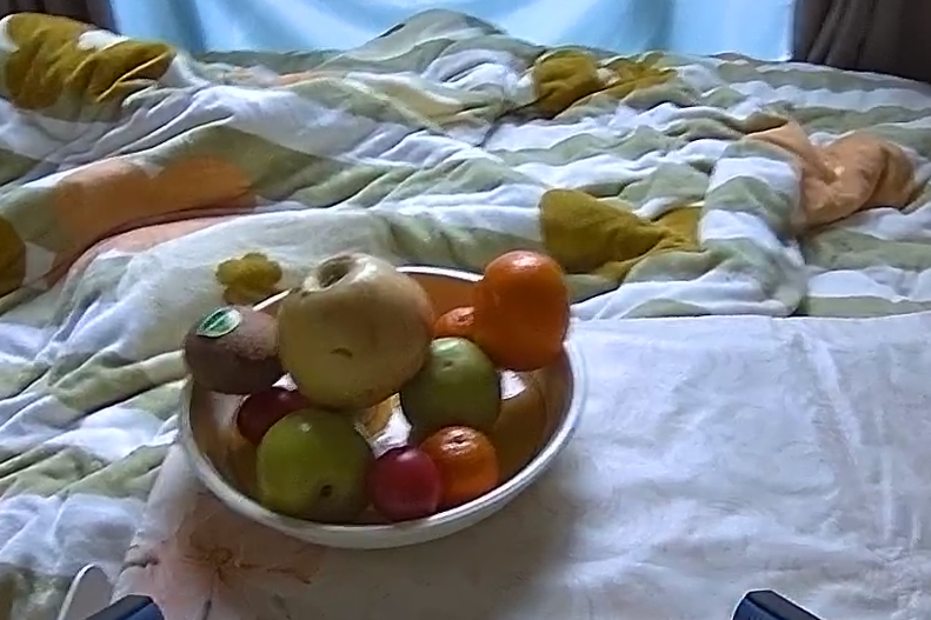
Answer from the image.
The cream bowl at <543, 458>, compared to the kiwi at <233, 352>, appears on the right side in the image.
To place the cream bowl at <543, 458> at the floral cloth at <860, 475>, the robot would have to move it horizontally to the right in the image.
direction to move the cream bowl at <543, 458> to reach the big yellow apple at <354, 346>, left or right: left
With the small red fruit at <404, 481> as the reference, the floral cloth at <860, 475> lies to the right in the picture.
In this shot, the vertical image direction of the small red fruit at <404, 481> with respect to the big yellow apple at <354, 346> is down.
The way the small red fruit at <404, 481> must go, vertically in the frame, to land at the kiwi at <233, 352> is up.
